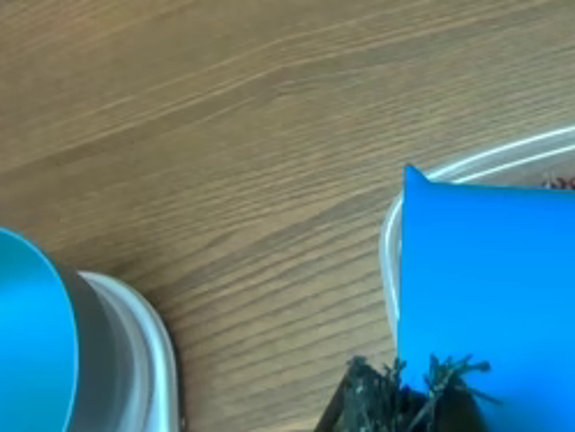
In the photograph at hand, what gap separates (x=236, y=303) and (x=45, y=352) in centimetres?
10.9

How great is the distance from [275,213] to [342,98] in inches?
3.30

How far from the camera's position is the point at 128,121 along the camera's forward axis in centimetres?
54.3

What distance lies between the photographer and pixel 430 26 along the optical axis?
463mm

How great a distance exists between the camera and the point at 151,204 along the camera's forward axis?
515 mm

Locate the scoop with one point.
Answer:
(543,347)

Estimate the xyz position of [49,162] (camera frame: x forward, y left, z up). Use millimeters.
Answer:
(562, 163, 39)

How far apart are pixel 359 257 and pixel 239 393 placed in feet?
0.338

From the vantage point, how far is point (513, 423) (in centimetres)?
8.6

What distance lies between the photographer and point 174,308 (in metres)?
0.487

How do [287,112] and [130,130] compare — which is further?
[130,130]

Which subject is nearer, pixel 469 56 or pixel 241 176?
pixel 469 56

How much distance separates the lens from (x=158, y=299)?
1.619 feet

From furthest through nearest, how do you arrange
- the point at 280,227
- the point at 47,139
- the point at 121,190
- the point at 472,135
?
the point at 47,139 > the point at 121,190 > the point at 280,227 > the point at 472,135

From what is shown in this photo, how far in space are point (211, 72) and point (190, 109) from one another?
29 mm

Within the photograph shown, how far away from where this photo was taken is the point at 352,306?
1.434 feet

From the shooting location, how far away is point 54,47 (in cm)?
59.4

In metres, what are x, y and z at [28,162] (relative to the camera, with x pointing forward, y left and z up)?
(0.570, 0.179, 0.040)
